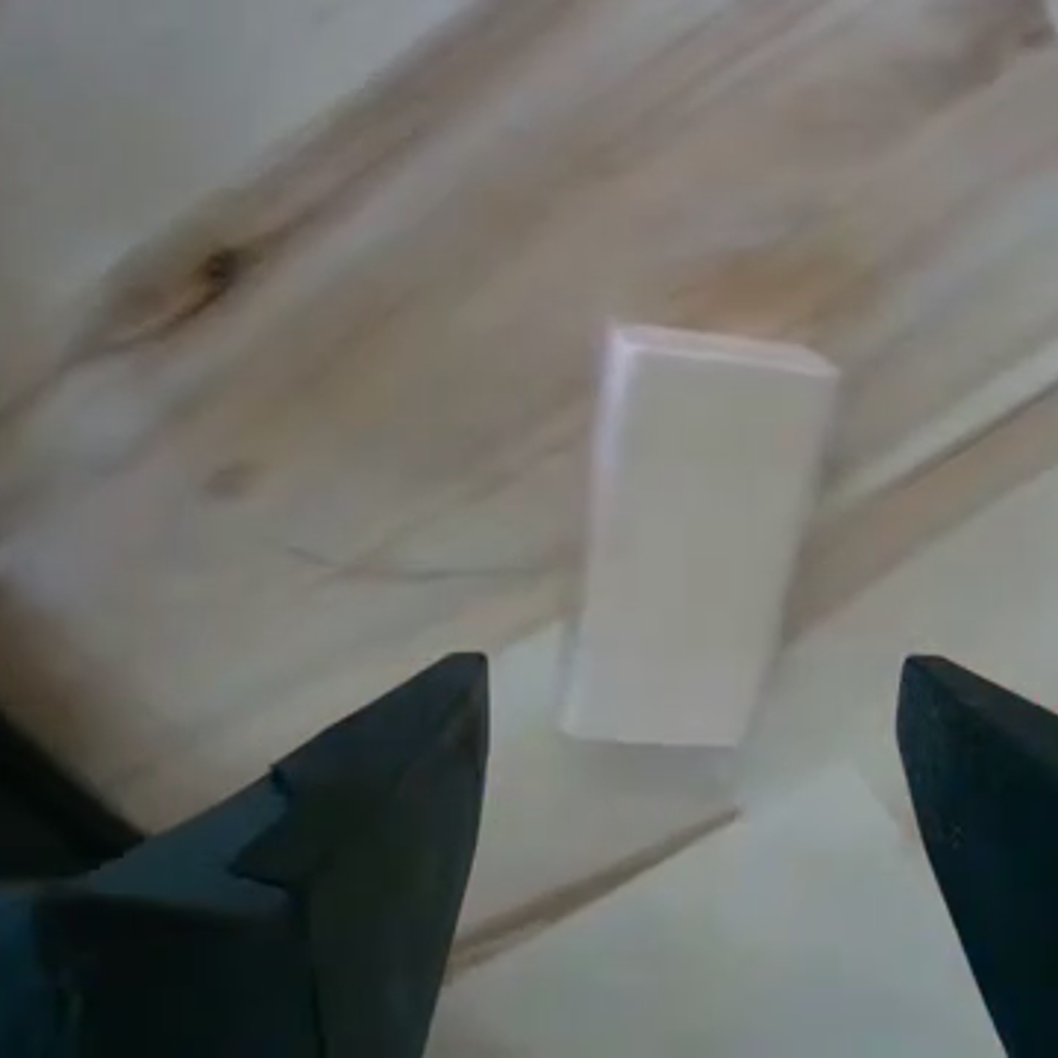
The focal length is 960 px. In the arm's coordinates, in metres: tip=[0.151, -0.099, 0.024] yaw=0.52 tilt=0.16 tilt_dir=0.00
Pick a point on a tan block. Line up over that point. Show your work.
Tan block: pixel (692, 536)
Spot straight below the gripper: (646, 536)
Gap right in the picture ≈ 0.008 m
Gap up in the picture ≈ -0.001 m
Picture right, in the arm's axes = (cos(yaw), sin(yaw)) = (cos(0.52), sin(0.52)) = (0.868, 0.497)
Picture up, in the arm's axes = (-sin(yaw), cos(yaw)) = (-0.497, 0.868)
Move = gap right × picture right + gap up × picture up = 0.008 × (0.868, 0.497) + (-0.001) × (-0.497, 0.868) = (0.007, 0.003) m
Goal = tip + move = (0.151, -0.099) + (0.007, 0.003) = (0.158, -0.096) m
Length of the move = √(0.007² + 0.003²) = 0.008 m
Lined up already (within 0.02 m)? 0.008 < 0.02, so yes
